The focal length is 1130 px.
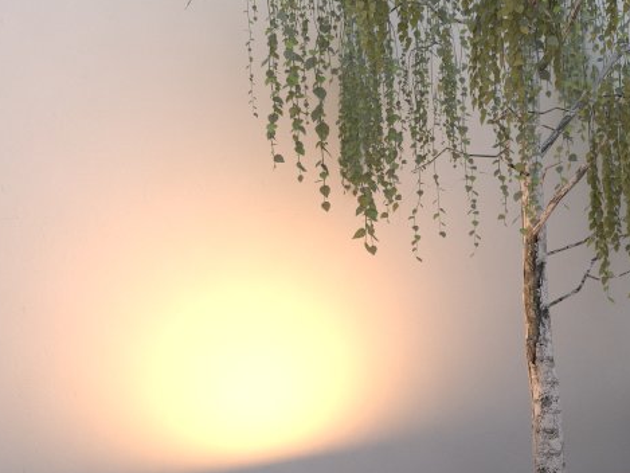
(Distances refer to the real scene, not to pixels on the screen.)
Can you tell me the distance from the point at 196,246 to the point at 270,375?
0.50 metres

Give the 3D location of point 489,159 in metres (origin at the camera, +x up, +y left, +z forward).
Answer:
(0.29, -0.64, 4.27)

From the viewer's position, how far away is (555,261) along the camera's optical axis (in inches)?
171

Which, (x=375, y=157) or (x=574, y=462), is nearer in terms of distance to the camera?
(x=375, y=157)

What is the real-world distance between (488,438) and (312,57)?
5.14ft

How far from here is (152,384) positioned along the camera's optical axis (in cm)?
389

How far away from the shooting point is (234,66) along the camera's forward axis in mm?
4014

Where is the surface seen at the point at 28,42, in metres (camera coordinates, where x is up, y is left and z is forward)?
(0.58, 0.86, 3.84)

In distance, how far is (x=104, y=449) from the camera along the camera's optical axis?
3.84m

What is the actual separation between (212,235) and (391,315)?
2.25ft

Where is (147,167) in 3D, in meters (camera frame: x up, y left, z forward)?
(0.22, 0.52, 3.92)

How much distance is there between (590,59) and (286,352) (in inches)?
64.6

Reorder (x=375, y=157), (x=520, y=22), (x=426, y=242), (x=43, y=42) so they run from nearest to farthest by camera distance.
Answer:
1. (x=520, y=22)
2. (x=375, y=157)
3. (x=43, y=42)
4. (x=426, y=242)

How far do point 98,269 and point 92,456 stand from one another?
595 mm

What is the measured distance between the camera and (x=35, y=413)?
3.79m

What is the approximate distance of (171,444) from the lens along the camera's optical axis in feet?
12.8

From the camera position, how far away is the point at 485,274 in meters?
4.24

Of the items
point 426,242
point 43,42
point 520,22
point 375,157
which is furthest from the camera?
point 426,242

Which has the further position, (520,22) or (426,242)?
(426,242)

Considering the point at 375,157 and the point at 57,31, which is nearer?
the point at 375,157

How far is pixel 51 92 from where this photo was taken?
3.85m

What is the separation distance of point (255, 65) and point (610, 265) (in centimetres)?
156

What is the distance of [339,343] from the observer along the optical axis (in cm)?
407
